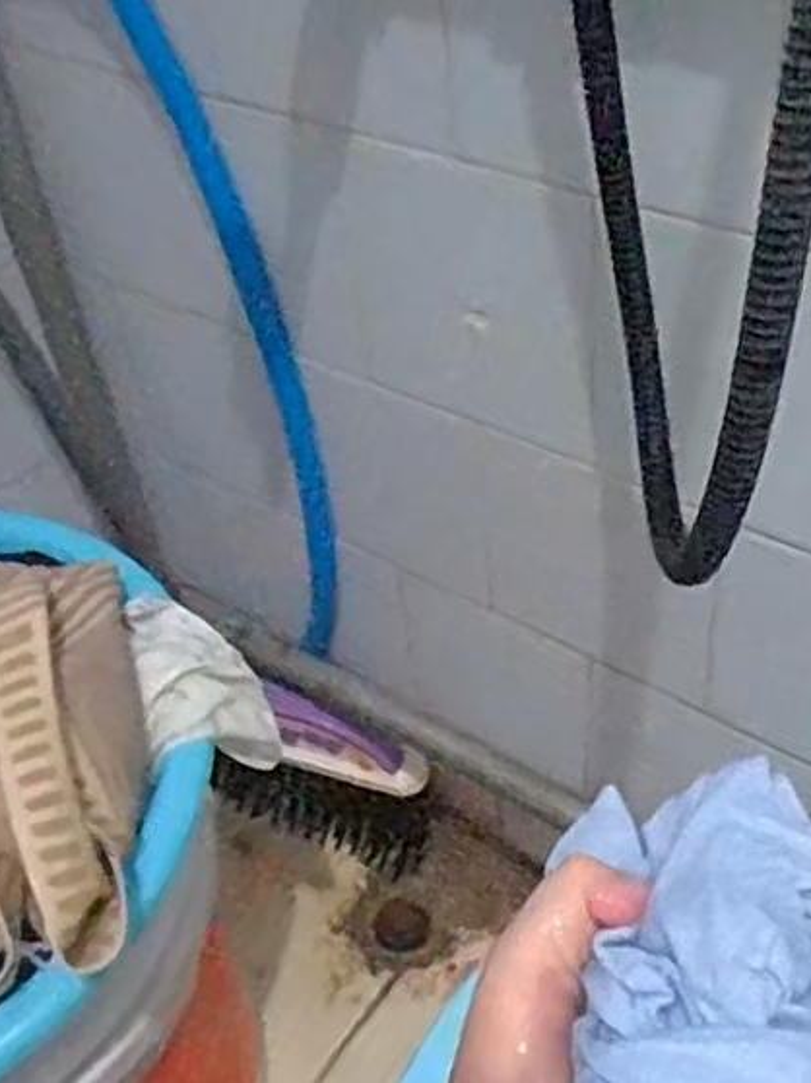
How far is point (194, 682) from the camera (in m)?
0.548
